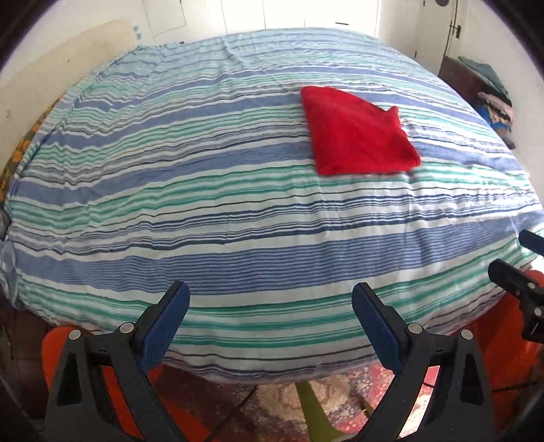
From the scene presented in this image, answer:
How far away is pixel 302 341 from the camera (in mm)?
182

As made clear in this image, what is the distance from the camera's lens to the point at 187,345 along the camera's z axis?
0.603 ft

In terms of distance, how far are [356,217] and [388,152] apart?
0.134m

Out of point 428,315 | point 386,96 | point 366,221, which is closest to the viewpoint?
point 428,315

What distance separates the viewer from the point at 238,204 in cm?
26.9

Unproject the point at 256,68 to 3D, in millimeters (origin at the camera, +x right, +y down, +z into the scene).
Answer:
(-46, -490, 517)

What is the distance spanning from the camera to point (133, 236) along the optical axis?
256mm

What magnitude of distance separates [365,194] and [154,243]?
0.949 ft

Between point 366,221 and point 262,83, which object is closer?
point 366,221

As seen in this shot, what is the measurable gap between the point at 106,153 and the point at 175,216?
1.110 ft

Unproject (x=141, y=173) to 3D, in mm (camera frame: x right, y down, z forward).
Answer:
(-240, -96, 326)

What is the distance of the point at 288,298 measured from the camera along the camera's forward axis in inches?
8.02

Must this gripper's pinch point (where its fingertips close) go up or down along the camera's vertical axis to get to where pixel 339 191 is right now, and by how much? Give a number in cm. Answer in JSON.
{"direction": "up", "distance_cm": 7.9}

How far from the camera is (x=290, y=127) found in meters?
0.347

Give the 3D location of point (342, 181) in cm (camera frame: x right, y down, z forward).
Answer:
(9.9, -6.1, 27.1)

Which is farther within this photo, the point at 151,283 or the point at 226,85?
the point at 226,85

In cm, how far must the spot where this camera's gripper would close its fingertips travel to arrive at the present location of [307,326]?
9.5

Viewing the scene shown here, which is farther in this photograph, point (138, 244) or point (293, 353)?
point (138, 244)

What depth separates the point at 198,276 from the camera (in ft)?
0.731

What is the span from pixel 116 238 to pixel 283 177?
27.1 centimetres

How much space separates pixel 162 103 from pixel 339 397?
986mm

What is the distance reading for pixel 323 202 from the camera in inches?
10.12

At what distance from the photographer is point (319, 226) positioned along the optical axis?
24.0 cm

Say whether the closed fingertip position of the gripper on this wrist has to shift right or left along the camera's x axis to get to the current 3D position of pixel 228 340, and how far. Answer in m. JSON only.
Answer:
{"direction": "left", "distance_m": 0.043}

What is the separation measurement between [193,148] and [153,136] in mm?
140

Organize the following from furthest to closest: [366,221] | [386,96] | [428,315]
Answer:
[386,96] → [366,221] → [428,315]

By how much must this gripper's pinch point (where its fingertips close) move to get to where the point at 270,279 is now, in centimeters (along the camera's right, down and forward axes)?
(-0.1, 2.2, 8.5)
